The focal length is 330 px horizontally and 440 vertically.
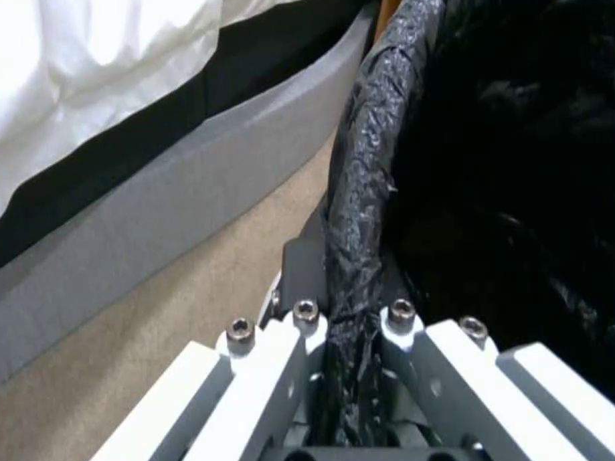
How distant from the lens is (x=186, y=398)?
0.070 m

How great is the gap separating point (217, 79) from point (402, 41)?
1.551 feet

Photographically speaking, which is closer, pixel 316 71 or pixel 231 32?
pixel 231 32

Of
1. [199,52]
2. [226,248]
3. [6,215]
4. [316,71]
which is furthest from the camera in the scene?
[316,71]

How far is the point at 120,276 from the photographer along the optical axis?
1.757ft

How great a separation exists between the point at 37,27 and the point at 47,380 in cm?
39.7

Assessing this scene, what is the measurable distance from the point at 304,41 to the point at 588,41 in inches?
24.87

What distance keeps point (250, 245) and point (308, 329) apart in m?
0.596

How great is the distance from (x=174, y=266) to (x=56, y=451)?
0.270m

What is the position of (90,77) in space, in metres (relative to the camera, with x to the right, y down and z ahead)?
(-0.209, -0.110, 0.310)

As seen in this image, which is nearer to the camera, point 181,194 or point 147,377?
point 147,377

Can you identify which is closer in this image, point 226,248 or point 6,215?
point 6,215

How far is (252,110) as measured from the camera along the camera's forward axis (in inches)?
24.78

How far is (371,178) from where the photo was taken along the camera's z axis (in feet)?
0.359

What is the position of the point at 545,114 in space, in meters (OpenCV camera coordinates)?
(0.138, -0.050, 0.191)

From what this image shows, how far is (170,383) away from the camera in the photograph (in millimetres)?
73

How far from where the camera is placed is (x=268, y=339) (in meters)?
0.086

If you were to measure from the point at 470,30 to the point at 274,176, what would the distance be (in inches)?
24.25

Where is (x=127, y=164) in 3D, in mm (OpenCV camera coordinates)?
(-251, -69, 451)

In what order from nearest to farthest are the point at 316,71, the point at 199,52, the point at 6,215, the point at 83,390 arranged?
the point at 6,215 → the point at 199,52 → the point at 83,390 → the point at 316,71

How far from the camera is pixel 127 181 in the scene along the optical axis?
18.33 inches

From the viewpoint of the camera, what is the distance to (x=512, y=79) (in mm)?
185

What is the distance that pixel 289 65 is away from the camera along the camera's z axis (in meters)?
0.706
